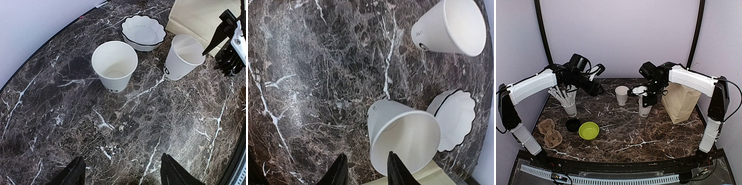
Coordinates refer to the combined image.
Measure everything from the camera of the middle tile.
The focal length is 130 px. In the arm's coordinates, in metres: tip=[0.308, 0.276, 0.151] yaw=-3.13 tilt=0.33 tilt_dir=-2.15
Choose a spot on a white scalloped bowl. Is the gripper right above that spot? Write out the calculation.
White scalloped bowl: pixel (455, 119)
Going straight down, the gripper lands at: (353, 109)
Gap right in the picture ≈ 0.234 m
Gap up in the picture ≈ -0.042 m
Picture right, in the arm's axes = (cos(yaw), sin(yaw)) = (cos(-3.13), sin(-3.13)) = (-1.000, -0.012)
Picture up, in the arm's axes = (-sin(yaw), cos(yaw)) = (0.012, -1.000)
Move = gap right * picture right + gap up * picture up = 0.234 * (-1.000, -0.012) + (-0.042) * (0.012, -1.000) = (-0.235, 0.039) m
Target = tip + move = (0.308, 0.276) + (-0.235, 0.039) = (0.073, 0.315) m
Length of the move = sqrt((-0.235)^2 + 0.039^2) = 0.238 m
Lined up (within 0.02 m)? 0.238 >= 0.02, so no
